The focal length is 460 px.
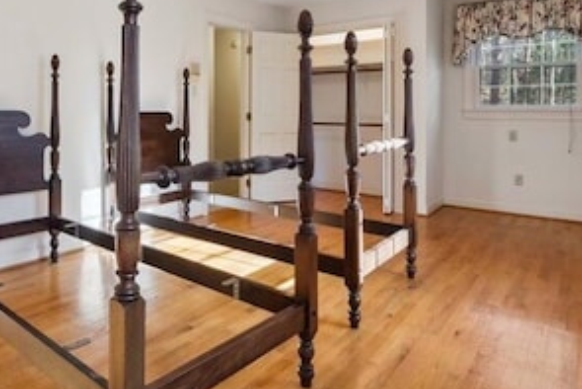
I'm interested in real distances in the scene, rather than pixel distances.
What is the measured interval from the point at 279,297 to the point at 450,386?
2.38 ft

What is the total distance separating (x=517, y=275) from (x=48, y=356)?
10.1 feet

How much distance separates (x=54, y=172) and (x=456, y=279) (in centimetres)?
273

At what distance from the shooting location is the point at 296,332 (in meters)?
1.93

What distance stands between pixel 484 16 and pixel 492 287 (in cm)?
316

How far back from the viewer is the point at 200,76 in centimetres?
438

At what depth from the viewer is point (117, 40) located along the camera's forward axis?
3418mm

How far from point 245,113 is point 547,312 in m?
3.13

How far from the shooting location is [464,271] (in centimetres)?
357

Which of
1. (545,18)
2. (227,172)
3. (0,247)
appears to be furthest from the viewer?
(545,18)

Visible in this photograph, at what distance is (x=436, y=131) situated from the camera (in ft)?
18.0

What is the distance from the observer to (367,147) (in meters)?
2.92

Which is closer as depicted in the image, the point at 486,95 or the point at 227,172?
the point at 227,172

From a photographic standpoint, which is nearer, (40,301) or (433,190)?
(40,301)

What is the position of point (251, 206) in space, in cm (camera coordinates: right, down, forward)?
(-32, 7, 336)

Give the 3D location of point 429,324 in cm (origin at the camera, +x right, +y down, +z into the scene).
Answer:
(62, 62, 267)

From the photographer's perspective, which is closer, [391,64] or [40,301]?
[40,301]

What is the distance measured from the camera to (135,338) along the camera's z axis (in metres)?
1.20

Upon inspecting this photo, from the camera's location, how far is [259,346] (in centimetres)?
171

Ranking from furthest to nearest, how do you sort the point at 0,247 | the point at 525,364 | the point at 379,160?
the point at 379,160
the point at 0,247
the point at 525,364

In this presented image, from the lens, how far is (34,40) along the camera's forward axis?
2.78 metres

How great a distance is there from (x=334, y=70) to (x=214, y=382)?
5270mm

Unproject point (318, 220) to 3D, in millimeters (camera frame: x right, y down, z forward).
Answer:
(122, 138, 3069)
